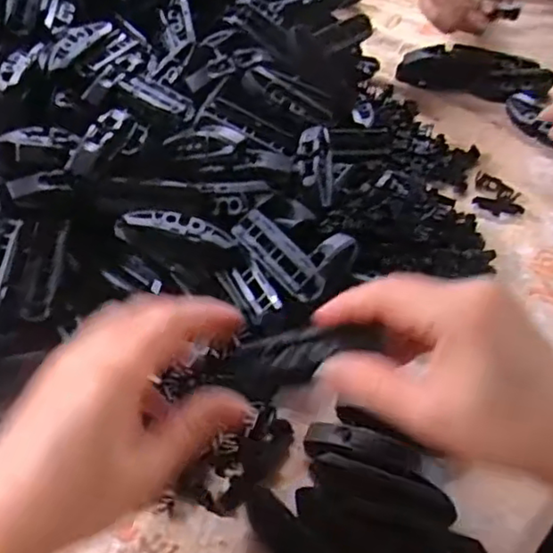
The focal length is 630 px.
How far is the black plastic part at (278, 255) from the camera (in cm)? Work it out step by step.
Opposite edges: (240, 218), (320, 294)
True size ~ 6.4 cm
Apparent size = sqrt((320 - 240)**2 + (294 - 218)**2) = 110 px
Depth = focal length * true size / apparent size = 630 * 6.4 / 110 = 36.7 cm
